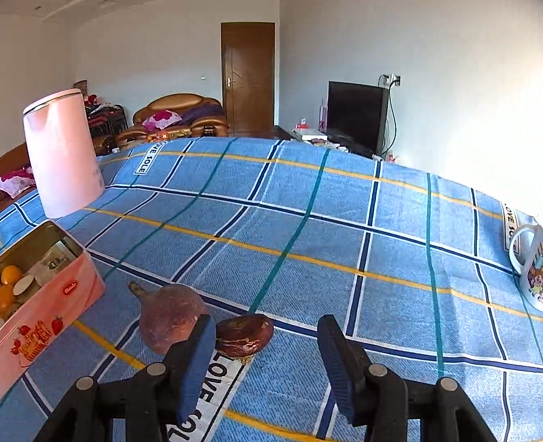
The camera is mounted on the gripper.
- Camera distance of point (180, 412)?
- 5.4 cm
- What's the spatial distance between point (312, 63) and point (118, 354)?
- 313.2 cm
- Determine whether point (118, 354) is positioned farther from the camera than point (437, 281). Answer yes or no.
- no
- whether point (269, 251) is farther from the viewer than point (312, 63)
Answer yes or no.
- no
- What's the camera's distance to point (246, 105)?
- 405.3 cm
